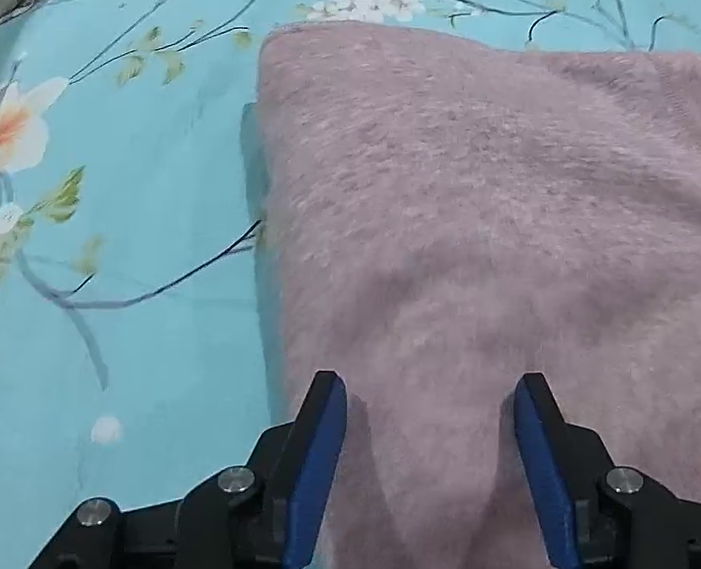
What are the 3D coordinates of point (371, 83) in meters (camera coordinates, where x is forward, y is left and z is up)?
(0.174, -0.006, 0.075)

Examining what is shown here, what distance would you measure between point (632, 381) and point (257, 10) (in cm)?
28.6

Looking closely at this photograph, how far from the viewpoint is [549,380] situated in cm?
12.2

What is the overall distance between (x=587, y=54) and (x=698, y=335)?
0.517ft

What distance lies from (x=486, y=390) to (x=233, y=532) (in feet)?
0.23

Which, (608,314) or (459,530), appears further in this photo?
(608,314)

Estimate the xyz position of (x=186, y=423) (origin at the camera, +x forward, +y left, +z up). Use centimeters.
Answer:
(15.9, 5.7, -4.7)

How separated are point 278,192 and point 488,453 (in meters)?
0.11

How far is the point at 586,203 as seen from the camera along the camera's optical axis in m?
0.15

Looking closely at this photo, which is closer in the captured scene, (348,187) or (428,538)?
(428,538)

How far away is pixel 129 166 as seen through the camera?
22.0cm

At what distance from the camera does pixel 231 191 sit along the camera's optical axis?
0.698 ft

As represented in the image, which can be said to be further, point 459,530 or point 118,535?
point 459,530

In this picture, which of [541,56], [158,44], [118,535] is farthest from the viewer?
[158,44]

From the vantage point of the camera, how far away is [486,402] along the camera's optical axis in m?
0.12

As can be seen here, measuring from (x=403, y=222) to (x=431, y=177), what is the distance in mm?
19

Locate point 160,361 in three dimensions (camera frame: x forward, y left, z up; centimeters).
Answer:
(17.1, 7.0, -2.8)

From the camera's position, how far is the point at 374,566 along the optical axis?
107 millimetres

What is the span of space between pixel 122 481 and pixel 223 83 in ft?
0.65

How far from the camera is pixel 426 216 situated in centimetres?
14.1

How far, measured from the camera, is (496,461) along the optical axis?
0.11 m

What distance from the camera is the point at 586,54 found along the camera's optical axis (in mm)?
213

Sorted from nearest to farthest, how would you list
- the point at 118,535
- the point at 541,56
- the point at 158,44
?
the point at 118,535, the point at 541,56, the point at 158,44
